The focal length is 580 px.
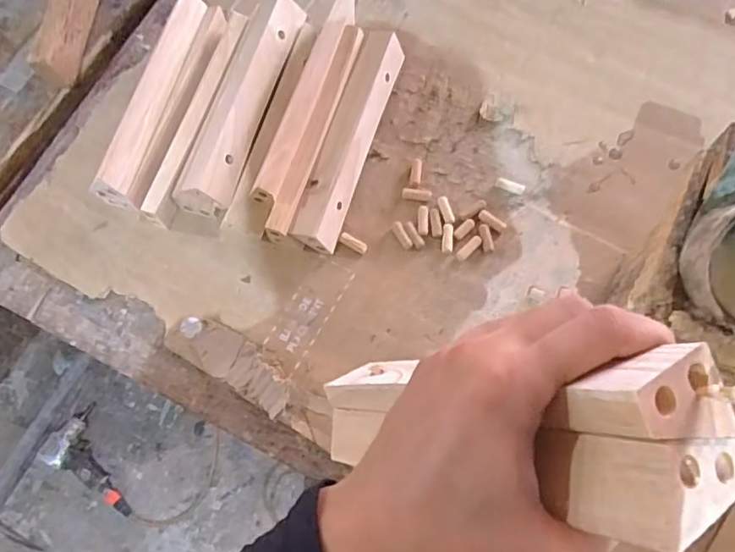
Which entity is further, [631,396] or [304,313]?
[304,313]

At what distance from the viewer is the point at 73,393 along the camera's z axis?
4.297ft

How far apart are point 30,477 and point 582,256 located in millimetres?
1253

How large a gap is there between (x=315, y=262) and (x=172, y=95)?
0.779ft

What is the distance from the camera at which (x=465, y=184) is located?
2.003 feet

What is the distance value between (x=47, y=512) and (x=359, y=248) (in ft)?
3.534

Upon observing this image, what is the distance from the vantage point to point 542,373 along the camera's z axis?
204mm

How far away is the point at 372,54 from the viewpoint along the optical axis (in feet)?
2.045

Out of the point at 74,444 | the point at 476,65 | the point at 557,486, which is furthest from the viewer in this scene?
the point at 74,444

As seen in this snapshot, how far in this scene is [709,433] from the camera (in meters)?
0.190

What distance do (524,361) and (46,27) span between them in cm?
66.8

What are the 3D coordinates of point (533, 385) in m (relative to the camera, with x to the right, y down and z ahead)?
(0.058, 0.038, 0.204)

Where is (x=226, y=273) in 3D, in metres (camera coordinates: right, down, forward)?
(-0.142, -0.003, 0.587)

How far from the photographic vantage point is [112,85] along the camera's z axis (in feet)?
2.172

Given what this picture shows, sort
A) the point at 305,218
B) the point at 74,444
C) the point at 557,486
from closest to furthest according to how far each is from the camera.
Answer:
the point at 557,486, the point at 305,218, the point at 74,444

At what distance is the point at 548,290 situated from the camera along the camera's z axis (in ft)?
1.871

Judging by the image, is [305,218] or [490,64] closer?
[305,218]

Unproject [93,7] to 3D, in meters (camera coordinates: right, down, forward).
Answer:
(-0.328, -0.321, 0.695)

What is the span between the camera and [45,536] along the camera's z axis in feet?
4.048

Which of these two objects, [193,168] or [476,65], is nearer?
[193,168]

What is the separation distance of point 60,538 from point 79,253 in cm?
94.1

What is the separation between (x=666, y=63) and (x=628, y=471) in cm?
59.4

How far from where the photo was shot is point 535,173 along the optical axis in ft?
2.015
